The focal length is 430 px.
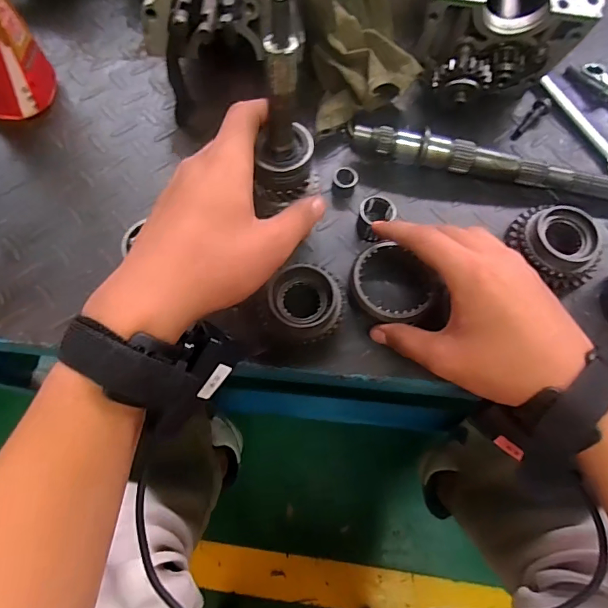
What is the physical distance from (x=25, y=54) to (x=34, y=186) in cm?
10.6

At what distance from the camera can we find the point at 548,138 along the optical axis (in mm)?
421

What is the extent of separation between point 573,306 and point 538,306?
0.448 feet

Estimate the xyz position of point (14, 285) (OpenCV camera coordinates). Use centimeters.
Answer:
(-23.6, -1.5, 35.4)

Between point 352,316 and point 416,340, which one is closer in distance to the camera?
point 416,340

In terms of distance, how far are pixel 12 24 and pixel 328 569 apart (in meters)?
0.97

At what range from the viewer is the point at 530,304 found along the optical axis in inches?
10.16

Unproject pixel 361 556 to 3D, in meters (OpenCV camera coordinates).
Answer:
(0.119, 0.520, 0.892)

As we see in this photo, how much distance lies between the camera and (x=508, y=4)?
0.39 metres

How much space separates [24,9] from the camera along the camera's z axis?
0.45 metres

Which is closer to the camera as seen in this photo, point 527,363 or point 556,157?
point 527,363

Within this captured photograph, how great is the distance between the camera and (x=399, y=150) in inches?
14.89

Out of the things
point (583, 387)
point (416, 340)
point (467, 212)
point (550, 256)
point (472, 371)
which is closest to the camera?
point (583, 387)

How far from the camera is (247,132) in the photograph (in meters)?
0.26

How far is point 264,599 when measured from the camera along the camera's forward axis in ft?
2.79

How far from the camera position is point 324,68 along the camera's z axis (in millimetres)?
408

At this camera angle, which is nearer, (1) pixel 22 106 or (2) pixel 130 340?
(2) pixel 130 340

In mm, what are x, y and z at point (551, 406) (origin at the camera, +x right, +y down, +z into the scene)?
(136, 56, 238)

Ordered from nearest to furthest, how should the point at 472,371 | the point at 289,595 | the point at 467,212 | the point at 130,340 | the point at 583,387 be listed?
1. the point at 130,340
2. the point at 583,387
3. the point at 472,371
4. the point at 467,212
5. the point at 289,595

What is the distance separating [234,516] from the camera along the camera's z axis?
0.89 m

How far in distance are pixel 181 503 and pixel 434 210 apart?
38.0cm

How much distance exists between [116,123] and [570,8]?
39.6cm

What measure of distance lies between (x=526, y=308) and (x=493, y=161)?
17.8 centimetres
